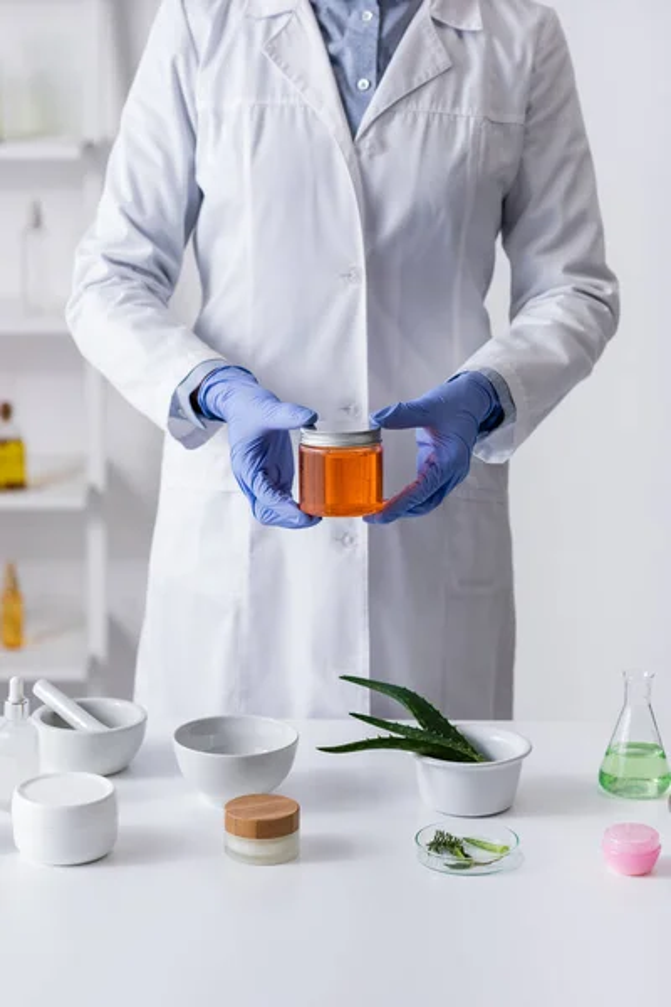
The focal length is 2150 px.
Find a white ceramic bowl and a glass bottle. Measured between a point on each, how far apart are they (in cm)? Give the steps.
White ceramic bowl: pixel (235, 756), depth ≈ 186.0 cm
Glass bottle: pixel (34, 262), depth ≈ 347.2 cm
Gap in the image plane ≈ 72.7 cm
Depth gap = 347.2 - 186.0 = 161.2 cm
Distance = √(gap in the image plane² + depth gap²) = √(72.7² + 161.2²) = 176.8 cm
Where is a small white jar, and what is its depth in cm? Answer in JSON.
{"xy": [64, 818], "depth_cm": 175.6}
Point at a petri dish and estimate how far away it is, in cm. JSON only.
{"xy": [473, 851], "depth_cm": 178.4}
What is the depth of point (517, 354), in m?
2.270
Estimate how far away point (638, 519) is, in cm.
362.8
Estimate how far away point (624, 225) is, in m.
3.528
